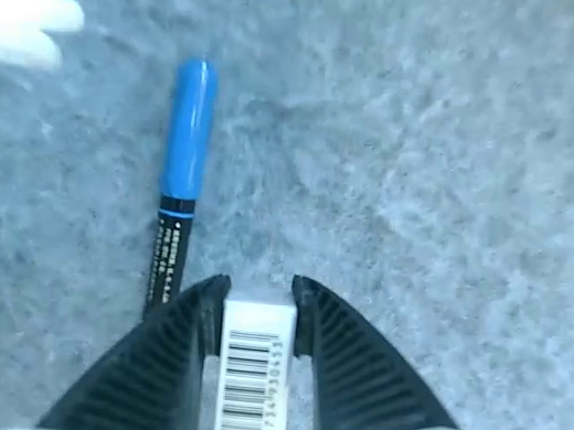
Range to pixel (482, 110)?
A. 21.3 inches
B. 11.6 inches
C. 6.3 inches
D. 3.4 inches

C

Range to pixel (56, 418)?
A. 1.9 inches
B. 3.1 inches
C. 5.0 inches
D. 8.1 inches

B

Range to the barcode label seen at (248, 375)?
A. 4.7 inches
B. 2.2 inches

A

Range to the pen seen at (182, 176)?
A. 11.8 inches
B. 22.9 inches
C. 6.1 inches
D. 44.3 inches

C

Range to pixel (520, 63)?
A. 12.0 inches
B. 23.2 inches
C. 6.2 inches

C

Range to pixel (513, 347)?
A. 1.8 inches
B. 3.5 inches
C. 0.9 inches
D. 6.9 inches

D

